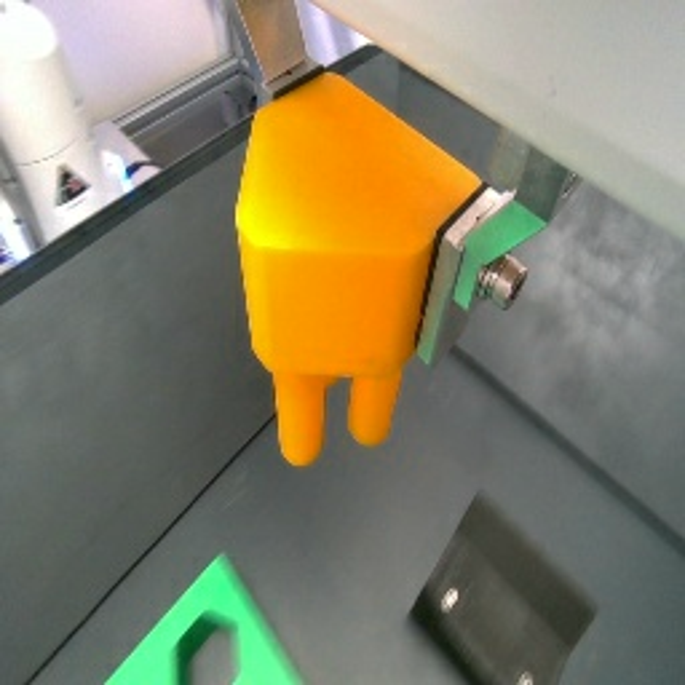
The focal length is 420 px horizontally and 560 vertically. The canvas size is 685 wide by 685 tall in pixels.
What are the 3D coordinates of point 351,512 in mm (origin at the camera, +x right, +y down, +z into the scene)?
(18, 128, 429)

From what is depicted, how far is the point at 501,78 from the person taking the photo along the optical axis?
0.215 feet

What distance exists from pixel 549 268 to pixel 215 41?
0.782 m

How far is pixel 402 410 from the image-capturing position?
19.15 inches

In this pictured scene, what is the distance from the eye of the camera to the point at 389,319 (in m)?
0.115

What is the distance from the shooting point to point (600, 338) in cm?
44.5

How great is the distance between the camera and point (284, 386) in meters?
0.150

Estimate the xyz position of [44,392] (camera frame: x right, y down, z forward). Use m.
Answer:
(-0.247, 0.030, 0.353)

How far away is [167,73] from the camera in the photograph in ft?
2.777

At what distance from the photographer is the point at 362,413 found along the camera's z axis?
0.571ft

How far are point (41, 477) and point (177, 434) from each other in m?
0.114

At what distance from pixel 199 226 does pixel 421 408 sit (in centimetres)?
28.6

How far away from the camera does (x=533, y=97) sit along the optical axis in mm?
63

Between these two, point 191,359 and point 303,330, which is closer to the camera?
point 303,330

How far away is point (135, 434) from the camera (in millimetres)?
393

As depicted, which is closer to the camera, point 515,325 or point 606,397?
point 606,397

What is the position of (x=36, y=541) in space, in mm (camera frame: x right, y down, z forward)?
(-253, 125, 352)

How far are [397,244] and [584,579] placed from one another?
417 mm

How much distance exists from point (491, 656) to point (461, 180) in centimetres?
35.5

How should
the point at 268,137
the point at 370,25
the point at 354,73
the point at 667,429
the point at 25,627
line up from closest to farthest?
1. the point at 370,25
2. the point at 268,137
3. the point at 25,627
4. the point at 667,429
5. the point at 354,73

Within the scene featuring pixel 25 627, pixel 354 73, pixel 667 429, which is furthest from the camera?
pixel 354 73

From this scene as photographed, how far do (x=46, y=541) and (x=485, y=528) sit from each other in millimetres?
394

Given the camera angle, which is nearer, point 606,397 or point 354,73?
point 606,397
